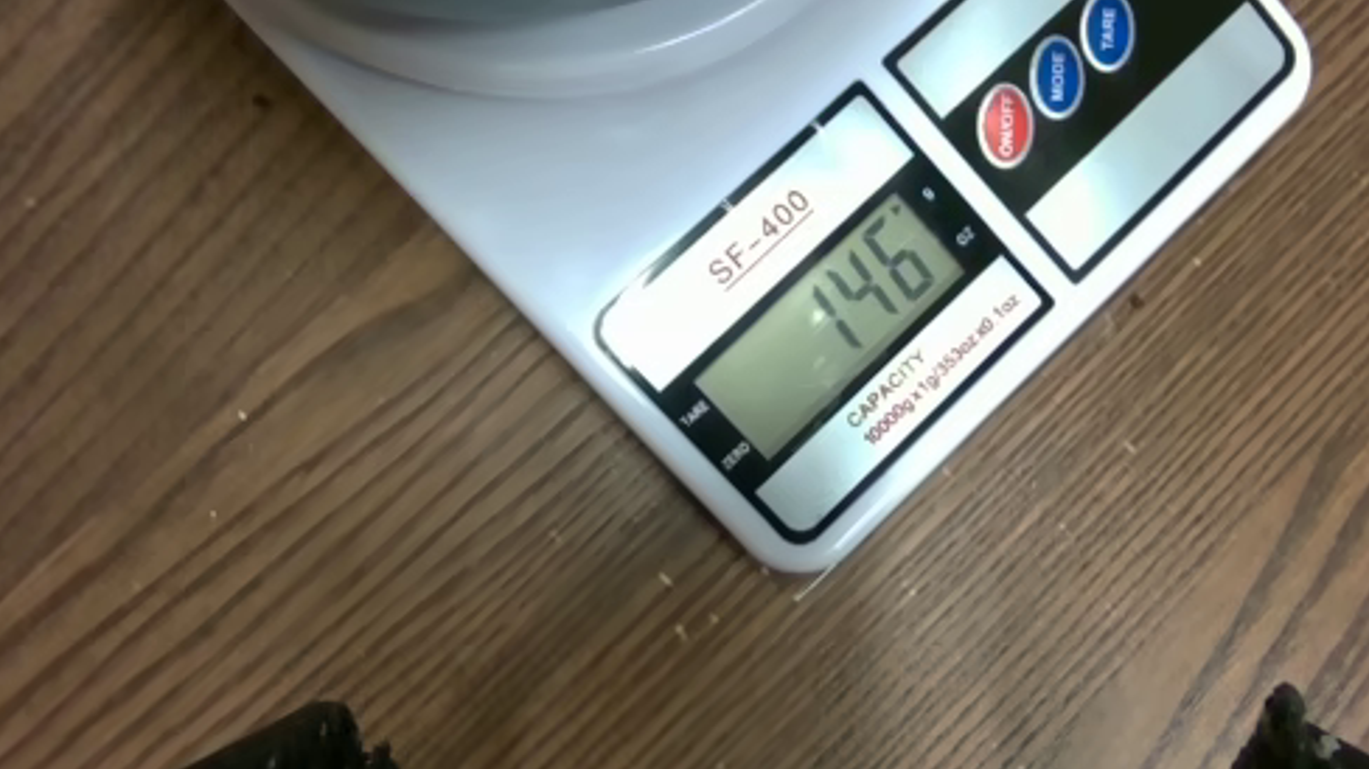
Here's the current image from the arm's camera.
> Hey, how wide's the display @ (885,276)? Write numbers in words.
two centimetres
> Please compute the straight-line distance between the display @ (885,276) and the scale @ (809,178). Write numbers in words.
two centimetres
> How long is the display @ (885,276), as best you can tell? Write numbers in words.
five centimetres
